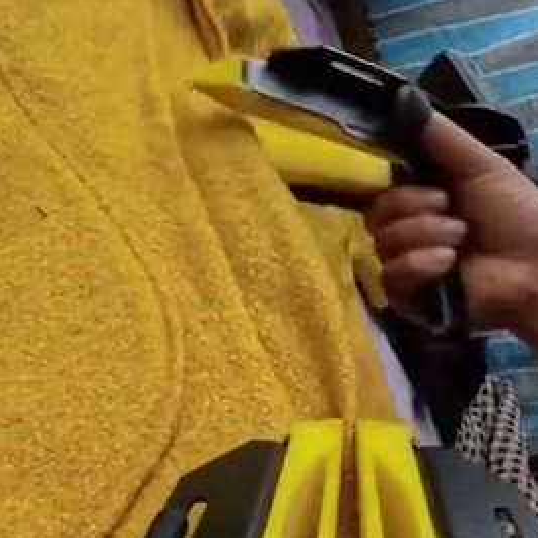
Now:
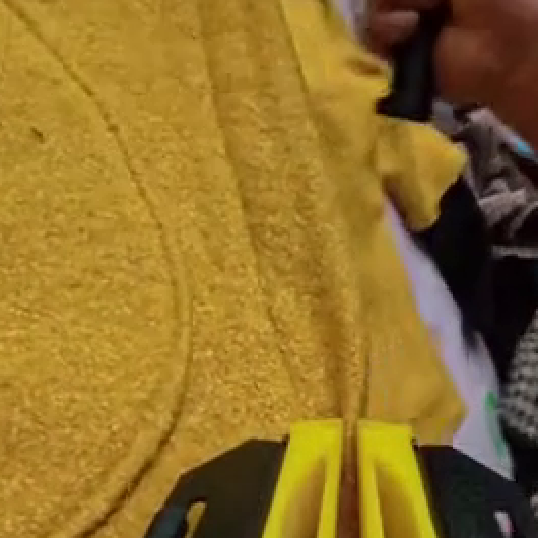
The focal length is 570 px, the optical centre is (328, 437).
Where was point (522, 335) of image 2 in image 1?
[466, 410]
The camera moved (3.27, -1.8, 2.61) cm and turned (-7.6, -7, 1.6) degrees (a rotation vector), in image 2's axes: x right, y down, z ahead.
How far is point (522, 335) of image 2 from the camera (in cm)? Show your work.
In image 1: (466, 410)
Lens distortion: too large to triangulate
Depth by eye ~ 98.1 cm
